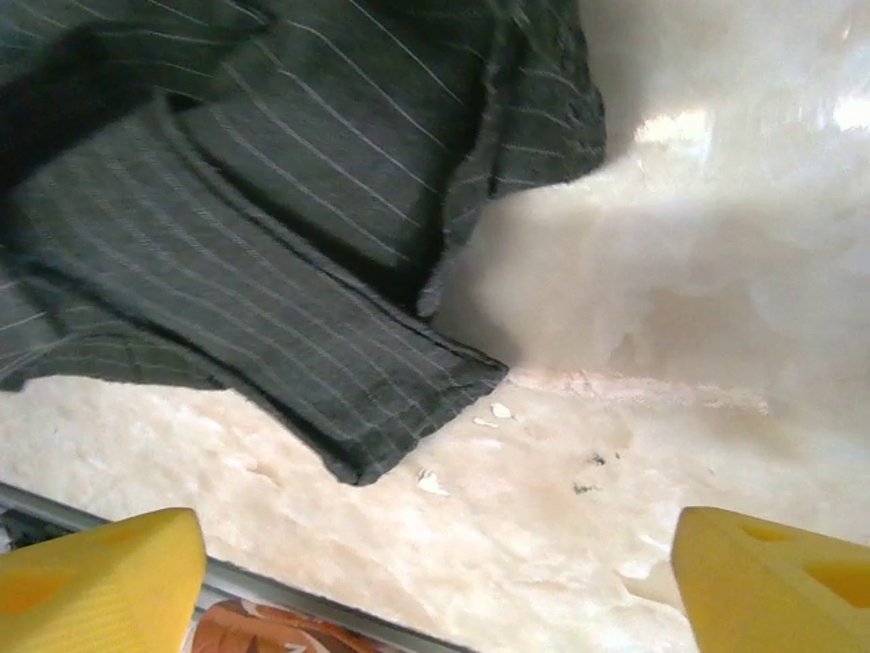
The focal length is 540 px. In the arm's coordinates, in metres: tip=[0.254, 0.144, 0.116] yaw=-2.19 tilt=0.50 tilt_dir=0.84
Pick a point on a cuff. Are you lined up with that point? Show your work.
Cuff: pixel (340, 395)
Spot straight below the gripper: (590, 322)
Error right in the image ≈ -0.089 m
Error up in the image ≈ -0.037 m
Image right, in the arm's axes = (cos(yaw), sin(yaw)) = (cos(-2.19), sin(-2.19)) = (-0.580, -0.814)
Image up, in the arm's axes = (-sin(yaw), cos(yaw)) = (0.814, -0.580)
Move = error right * image right + error up * image up = -0.089 * (-0.580, -0.814) + (-0.037) * (0.814, -0.580) = (0.022, 0.094) m
Goal = tip + move = (0.254, 0.144) + (0.022, 0.094) = (0.276, 0.238) m
Distance to move = sqrt(0.022^2 + 0.094^2) = 0.097 m
Lined up (within 0.02 m)? 0.097 >= 0.02, so no
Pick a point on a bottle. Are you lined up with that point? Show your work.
Bottle: pixel (272, 633)
Spot straight below the gripper: (590, 322)
Error right in the image ≈ -0.150 m
Error up in the image ≈ -0.209 m
Image right, in the arm's axes = (cos(yaw), sin(yaw)) = (cos(-2.19), sin(-2.19)) = (-0.580, -0.814)
Image up, in the arm's axes = (-sin(yaw), cos(yaw)) = (0.814, -0.580)
Move = error right * image right + error up * image up = -0.150 * (-0.580, -0.814) + (-0.209) * (0.814, -0.580) = (-0.083, 0.243) m
Goal = tip + move = (0.254, 0.144) + (-0.083, 0.243) = (0.171, 0.387) m
Distance to move = sqrt((-0.083)^2 + 0.243^2) = 0.257 m
Lined up (within 0.02 m)? 0.257 >= 0.02, so no
